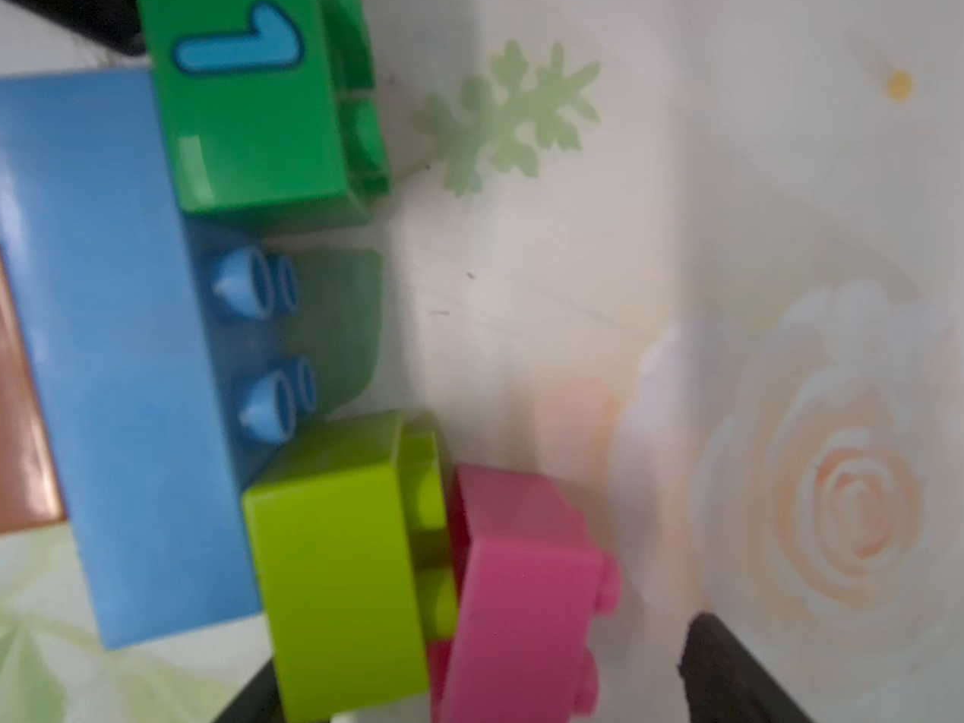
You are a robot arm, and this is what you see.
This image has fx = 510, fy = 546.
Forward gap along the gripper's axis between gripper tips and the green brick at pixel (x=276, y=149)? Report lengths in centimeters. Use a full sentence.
Along the tool axis, the green brick at pixel (x=276, y=149) sits beyond the tool tip by 0.5 centimeters.
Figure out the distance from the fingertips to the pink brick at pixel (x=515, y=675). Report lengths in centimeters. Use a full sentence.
Right now, the pink brick at pixel (x=515, y=675) is 1.8 centimeters from the gripper tips.
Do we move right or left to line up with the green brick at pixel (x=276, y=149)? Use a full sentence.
The side of the gripper that the green brick at pixel (x=276, y=149) is on is the left.
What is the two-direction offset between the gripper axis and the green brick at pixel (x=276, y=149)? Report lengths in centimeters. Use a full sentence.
Aligning the claw with the green brick at pixel (x=276, y=149) in the gripper's own frame takes 3.0 centimeters left and 7.9 centimeters up.
